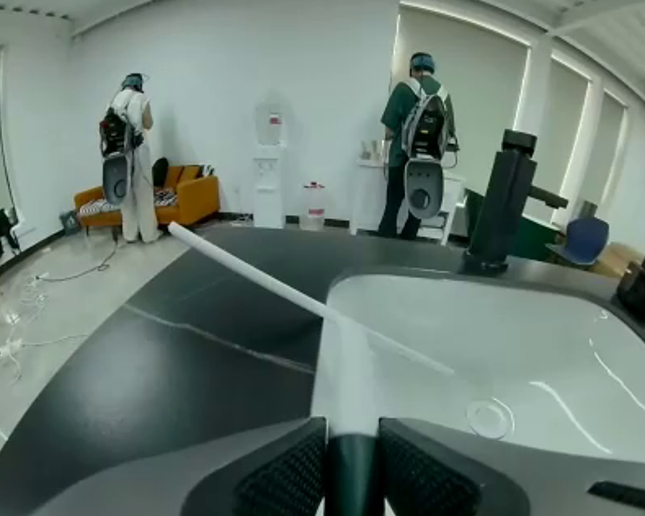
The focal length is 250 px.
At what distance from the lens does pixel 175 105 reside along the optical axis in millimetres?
2600

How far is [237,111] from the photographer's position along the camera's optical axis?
2602 millimetres

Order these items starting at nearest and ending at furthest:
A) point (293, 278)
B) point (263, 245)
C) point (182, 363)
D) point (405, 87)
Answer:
point (182, 363)
point (293, 278)
point (263, 245)
point (405, 87)

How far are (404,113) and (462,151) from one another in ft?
4.77

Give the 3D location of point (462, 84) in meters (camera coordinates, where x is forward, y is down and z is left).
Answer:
(2.303, -2.055, -1.495)

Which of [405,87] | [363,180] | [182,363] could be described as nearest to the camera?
[182,363]

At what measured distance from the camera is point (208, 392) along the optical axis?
0.472ft

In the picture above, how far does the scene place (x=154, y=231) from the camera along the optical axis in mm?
2483

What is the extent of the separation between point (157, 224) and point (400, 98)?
102.53 inches

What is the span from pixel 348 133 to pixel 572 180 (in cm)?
318.2

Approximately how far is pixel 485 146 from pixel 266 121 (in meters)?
2.50

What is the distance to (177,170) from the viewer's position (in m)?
2.78

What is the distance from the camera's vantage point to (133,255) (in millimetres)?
2188

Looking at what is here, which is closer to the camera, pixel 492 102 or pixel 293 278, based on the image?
pixel 293 278

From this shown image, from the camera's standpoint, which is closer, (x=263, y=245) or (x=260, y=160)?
(x=263, y=245)

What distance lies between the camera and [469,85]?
7.538 ft

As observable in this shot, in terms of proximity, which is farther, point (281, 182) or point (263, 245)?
point (281, 182)

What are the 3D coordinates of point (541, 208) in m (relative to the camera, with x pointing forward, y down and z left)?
(2.705, -0.834, -3.028)

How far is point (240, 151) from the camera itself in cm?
277.6

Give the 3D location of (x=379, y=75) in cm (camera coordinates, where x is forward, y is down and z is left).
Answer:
(232.4, -194.5, -53.4)

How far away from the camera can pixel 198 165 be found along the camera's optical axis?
2.84m

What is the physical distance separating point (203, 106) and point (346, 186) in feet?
6.25

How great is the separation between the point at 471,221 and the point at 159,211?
331.1cm
